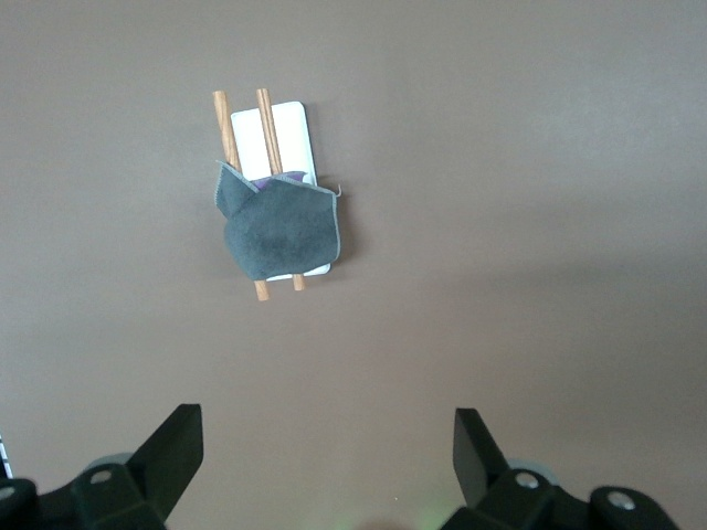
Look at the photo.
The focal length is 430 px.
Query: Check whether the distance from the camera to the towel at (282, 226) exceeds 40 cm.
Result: yes
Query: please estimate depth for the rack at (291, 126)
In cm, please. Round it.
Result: 59 cm
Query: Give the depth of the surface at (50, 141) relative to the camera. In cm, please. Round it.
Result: 63 cm
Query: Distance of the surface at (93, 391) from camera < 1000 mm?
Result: yes
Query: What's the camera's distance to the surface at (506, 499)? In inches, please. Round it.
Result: 4 in
